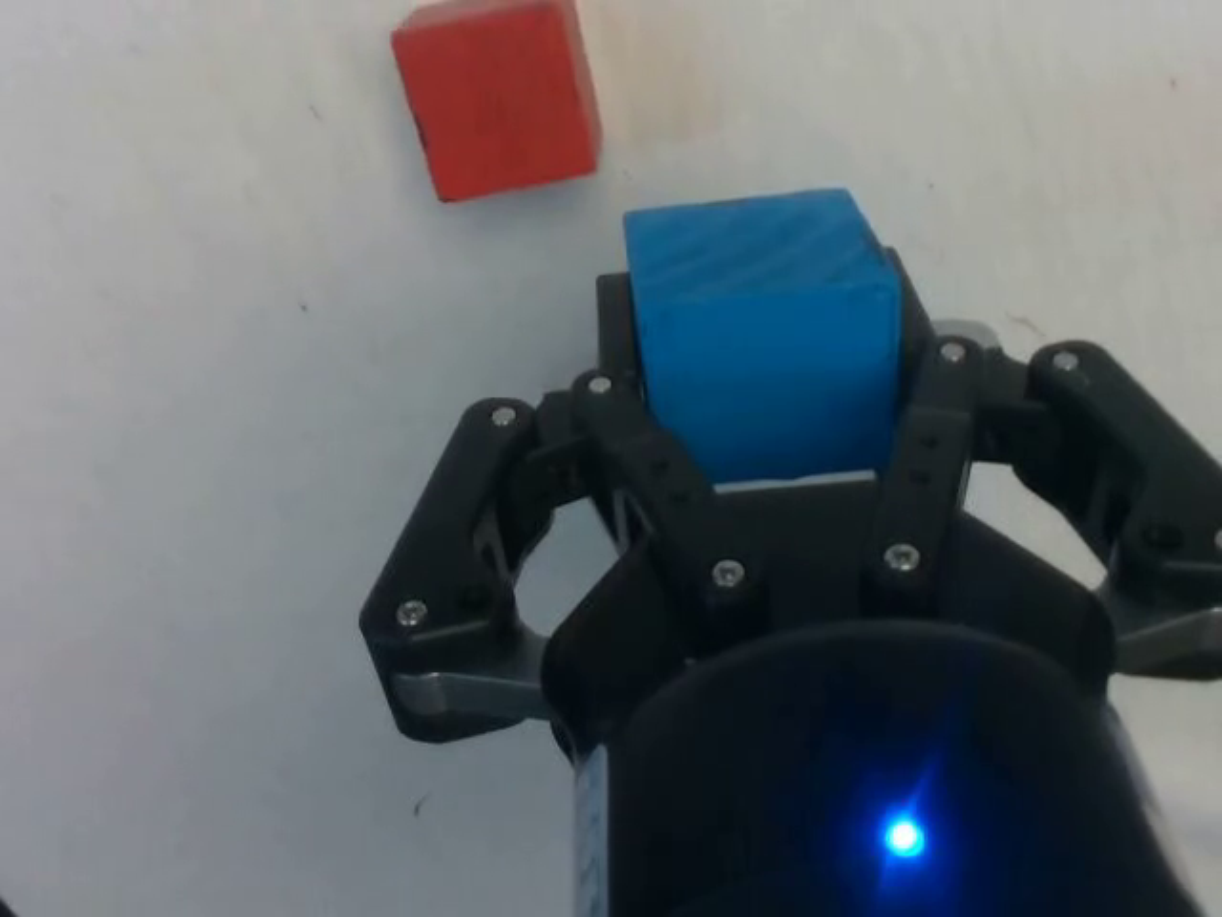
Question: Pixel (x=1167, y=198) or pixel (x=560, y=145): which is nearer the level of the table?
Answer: The one that's lower is pixel (x=1167, y=198).

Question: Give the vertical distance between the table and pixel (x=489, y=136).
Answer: Relative to the table, the height of pixel (x=489, y=136) is 0.056 metres.

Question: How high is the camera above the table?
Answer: The camera is 0.392 metres above the table.

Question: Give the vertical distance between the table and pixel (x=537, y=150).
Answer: Relative to the table, the height of pixel (x=537, y=150) is 0.056 metres.

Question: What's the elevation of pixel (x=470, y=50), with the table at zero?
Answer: Relative to the table, the height of pixel (x=470, y=50) is 0.058 metres.

